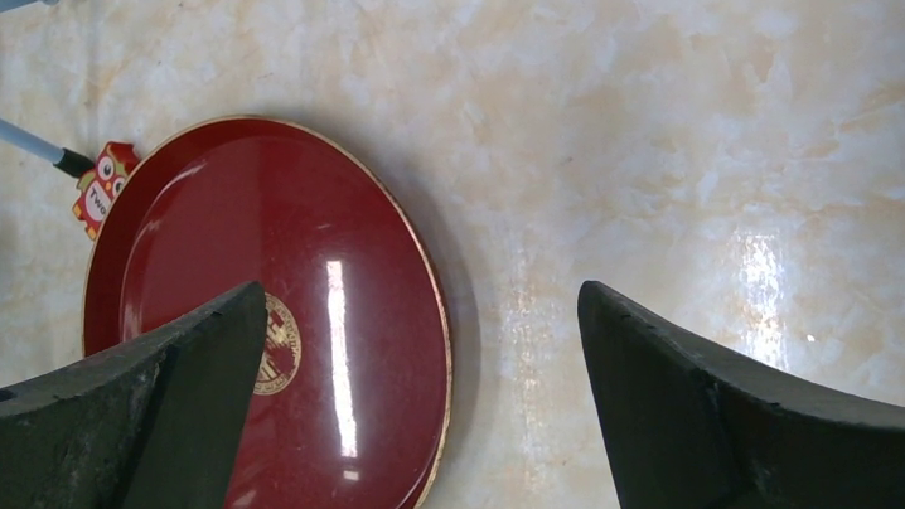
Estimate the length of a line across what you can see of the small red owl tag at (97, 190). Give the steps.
Real span ≈ 7.0 cm
Endpoints: (81, 220), (124, 143)
Apparent span = √((124 - 81)² + (220 - 143)²) = 88 px
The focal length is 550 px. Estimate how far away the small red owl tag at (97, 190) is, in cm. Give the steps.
Distance = focal length × real span / apparent span = 550 × 7.0 / 88 = 43.8 cm
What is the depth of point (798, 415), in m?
0.063
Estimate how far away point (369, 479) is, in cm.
33.6
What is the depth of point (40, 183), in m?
0.471
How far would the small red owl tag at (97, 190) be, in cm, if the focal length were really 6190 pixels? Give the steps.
Distance = focal length × real span / apparent span = 6190 × 7.0 / 88 = 492.4 cm
